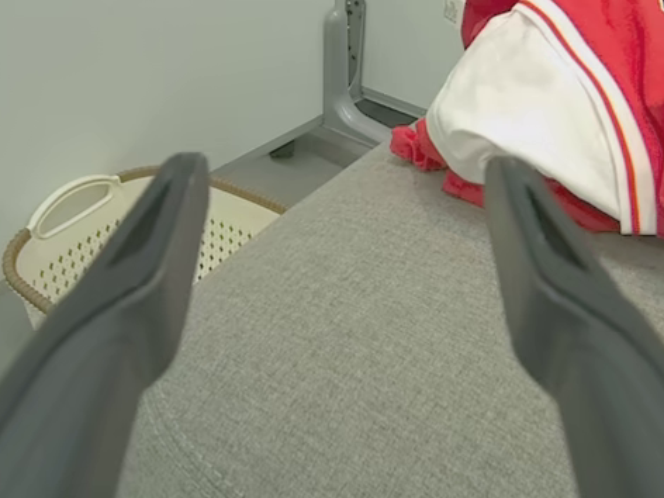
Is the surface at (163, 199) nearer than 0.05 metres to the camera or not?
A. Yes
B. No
B
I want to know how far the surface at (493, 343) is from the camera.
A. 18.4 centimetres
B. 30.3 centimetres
B
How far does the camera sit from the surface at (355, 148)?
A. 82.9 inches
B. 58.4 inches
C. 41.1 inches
C
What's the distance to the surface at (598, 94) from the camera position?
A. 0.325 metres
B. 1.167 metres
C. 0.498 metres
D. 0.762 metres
A
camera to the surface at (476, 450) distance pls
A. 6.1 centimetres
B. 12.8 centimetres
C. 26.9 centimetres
C
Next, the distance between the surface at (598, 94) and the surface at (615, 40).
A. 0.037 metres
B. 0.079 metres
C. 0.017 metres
A
